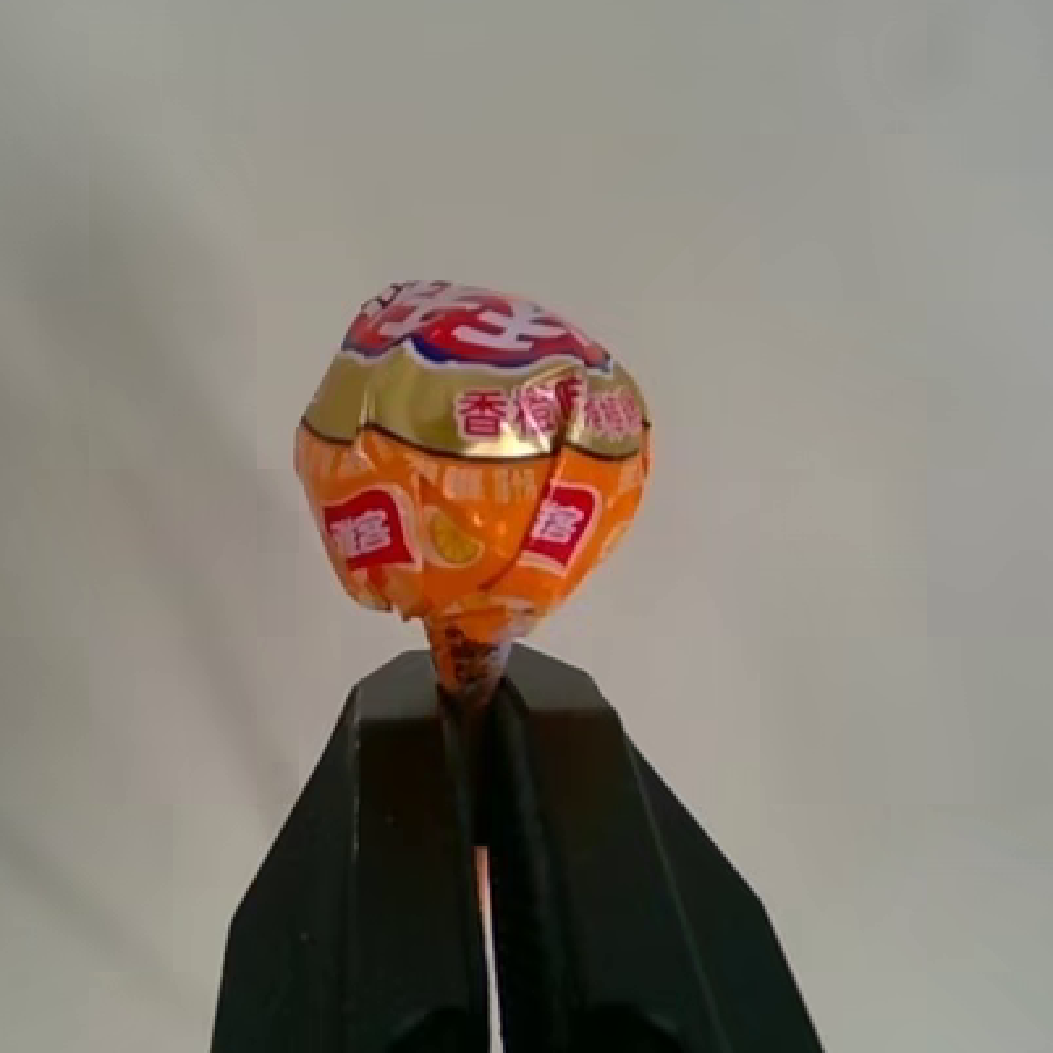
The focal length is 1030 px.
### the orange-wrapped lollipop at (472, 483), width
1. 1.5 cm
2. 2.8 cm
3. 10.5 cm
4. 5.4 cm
2.

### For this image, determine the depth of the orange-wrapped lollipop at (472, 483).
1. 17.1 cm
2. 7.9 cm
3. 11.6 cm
2.

